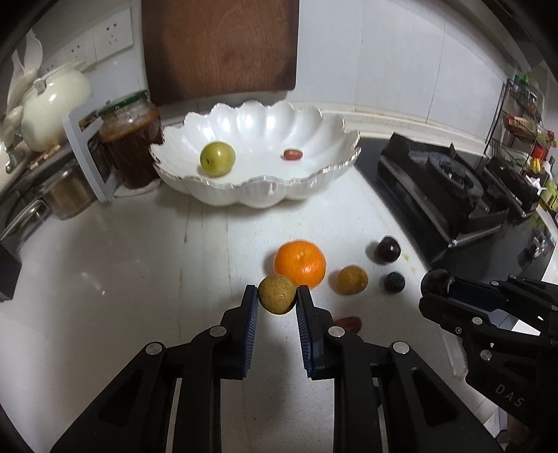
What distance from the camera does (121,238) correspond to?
225 millimetres

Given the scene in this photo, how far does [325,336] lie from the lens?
0.078 m

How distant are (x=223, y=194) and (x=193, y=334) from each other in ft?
0.422

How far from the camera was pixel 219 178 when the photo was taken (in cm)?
27.9

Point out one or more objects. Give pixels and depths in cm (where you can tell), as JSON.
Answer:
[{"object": "white teapot", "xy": [52, 101]}, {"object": "dark plum", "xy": [387, 248], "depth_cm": 19.3}, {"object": "brown fruit", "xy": [352, 279], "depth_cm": 17.0}, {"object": "wooden board", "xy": [219, 48]}, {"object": "small red fruit", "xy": [292, 154], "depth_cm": 30.3}, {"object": "green fruit", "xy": [217, 159], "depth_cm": 25.7}]

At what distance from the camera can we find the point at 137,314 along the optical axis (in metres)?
0.165

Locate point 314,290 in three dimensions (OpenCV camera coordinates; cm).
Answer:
(3.4, 4.8, 18.8)

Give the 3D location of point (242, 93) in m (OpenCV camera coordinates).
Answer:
(-0.061, -0.259, 0.322)

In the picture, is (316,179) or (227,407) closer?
(227,407)

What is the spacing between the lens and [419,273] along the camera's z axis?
0.195 meters

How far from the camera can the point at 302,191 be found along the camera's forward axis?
21.6 cm

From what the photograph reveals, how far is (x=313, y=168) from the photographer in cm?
29.7

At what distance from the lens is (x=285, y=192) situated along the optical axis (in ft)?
0.669

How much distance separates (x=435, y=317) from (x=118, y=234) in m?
0.345

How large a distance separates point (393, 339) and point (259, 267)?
143 mm

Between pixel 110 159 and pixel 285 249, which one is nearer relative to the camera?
pixel 285 249

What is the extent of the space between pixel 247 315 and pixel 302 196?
166 mm

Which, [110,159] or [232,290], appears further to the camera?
[110,159]
